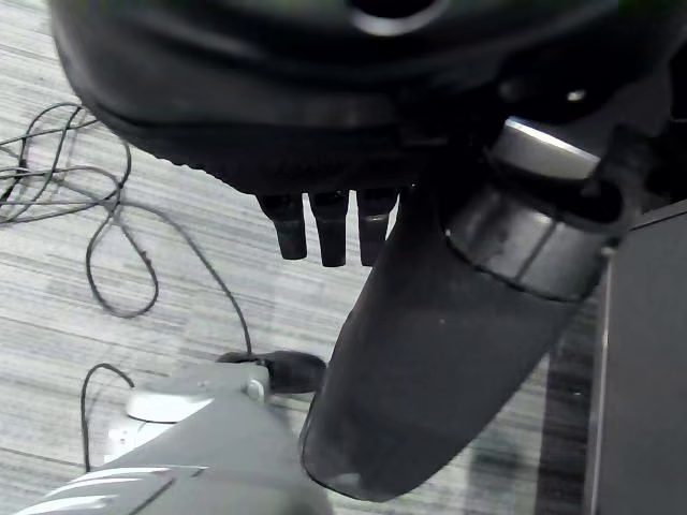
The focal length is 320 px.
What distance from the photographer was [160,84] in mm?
44

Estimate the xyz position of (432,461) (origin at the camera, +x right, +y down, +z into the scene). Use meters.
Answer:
(0.016, 0.042, 0.071)

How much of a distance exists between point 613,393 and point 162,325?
24.87 inches

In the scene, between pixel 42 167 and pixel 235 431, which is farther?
pixel 42 167

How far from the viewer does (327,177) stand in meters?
0.069

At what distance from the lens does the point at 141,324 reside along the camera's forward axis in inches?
20.38

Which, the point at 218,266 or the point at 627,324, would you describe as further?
the point at 218,266

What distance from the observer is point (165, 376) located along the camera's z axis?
517mm

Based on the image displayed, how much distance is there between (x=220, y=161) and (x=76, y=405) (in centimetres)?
63.4

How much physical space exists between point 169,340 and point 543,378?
2.277 ft

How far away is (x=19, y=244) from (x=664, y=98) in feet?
2.378

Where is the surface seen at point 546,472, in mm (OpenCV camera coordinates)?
(364, 393, 627)

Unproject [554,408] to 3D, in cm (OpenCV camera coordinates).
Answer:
(38.9, 27.6, 64.6)

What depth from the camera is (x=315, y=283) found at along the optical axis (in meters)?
0.579

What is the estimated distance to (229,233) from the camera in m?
0.557

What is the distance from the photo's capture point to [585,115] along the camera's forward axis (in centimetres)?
4.5

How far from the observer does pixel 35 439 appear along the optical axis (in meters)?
0.479

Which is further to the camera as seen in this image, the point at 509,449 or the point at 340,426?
the point at 509,449

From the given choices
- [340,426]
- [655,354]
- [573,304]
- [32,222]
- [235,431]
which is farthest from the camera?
[32,222]

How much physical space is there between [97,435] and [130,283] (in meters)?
0.233

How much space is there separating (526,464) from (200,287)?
26.85 inches

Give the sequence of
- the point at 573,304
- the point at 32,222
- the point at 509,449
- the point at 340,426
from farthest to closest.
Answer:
the point at 509,449 → the point at 32,222 → the point at 340,426 → the point at 573,304

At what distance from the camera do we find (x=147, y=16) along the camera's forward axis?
1.48 inches
